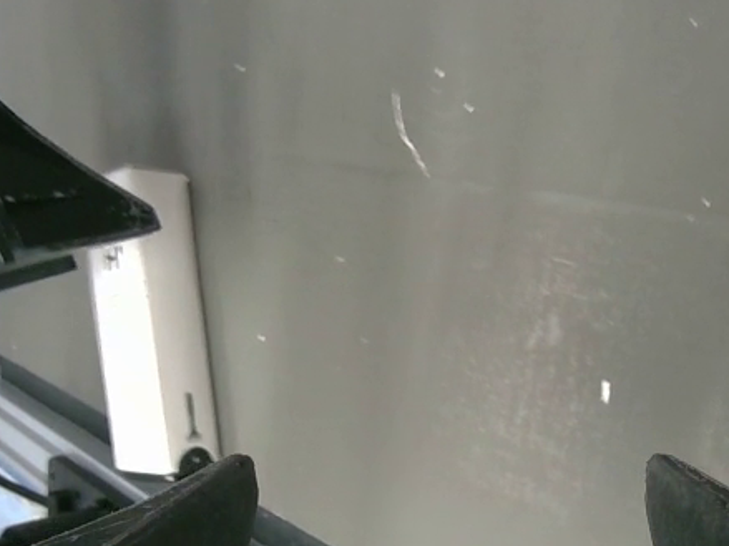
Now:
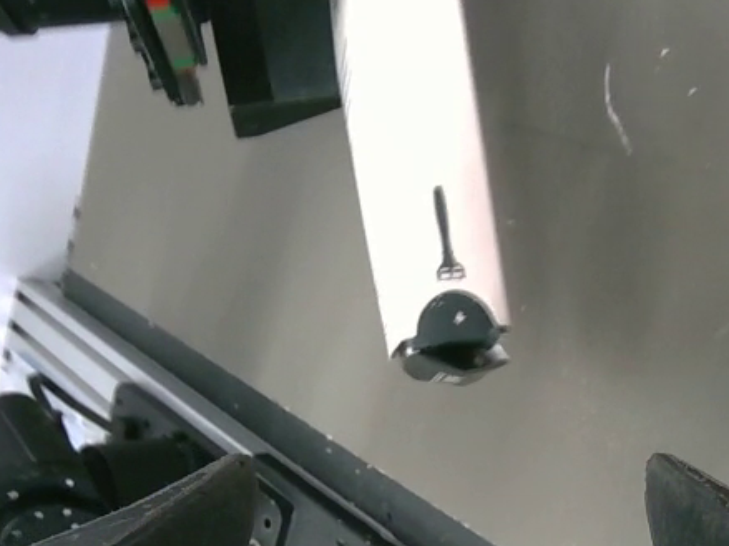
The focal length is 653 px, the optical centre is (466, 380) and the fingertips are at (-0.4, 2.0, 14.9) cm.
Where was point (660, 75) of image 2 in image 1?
[440, 96]
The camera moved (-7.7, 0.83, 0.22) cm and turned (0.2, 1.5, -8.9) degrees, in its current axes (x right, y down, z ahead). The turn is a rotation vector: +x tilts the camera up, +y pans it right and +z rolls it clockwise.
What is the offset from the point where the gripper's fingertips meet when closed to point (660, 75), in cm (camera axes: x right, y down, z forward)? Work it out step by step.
In image 1: (440, 96)
Lens distortion: small
Without the rotation = (440, 96) rotated by (-0.2, -1.5, 8.9) degrees = (467, 97)
Parallax in x = 467 - 660 = -193 px
Pixels from centre = 467 - 466 = 1 px
Depth = (focal length * move right - pixels from centre * move ahead) / parallax = (653 * (-7.7) - 1 * 0.22) / (-193) = (-5028.1 - 0.22) / (-193) = -5028.32 / (-193) = 26.1 cm
Right of the camera = (x - centre x) * depth / focal length = (660 - 466) * 26.1 / 653 = 7.8 cm
Down from the camera = (y - centre y) * depth / focal length = (75 - 380) * 26.1 / 653 = -12.2 cm
Offset = (right, down, depth) - fingertips = (7.8, -12.2, 26.1) - (-0.4, 2.0, 14.9) = (8.2, -14.2, 11.2) cm
Between the fingers? no
